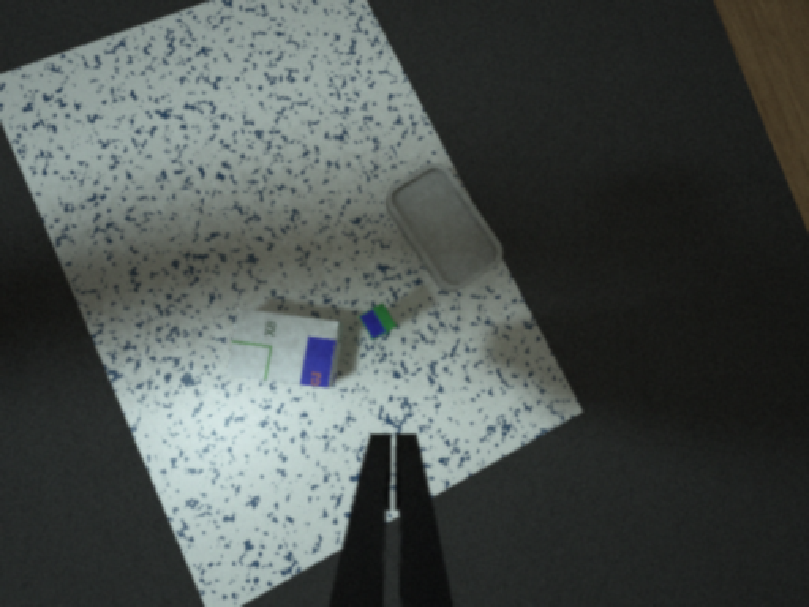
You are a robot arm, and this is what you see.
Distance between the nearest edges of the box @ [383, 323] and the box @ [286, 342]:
1.5 cm
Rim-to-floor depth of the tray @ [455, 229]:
0.8 cm
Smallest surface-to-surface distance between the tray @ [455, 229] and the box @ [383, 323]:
4.8 cm
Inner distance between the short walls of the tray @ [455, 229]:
9.3 cm
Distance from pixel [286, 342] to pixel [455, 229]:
16.0 cm
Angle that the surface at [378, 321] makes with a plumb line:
90 deg
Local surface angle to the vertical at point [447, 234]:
90 deg
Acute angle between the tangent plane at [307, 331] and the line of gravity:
90 deg
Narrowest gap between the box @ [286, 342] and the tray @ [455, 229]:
8.0 cm
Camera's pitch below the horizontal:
83 deg
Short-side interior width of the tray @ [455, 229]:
5.2 cm
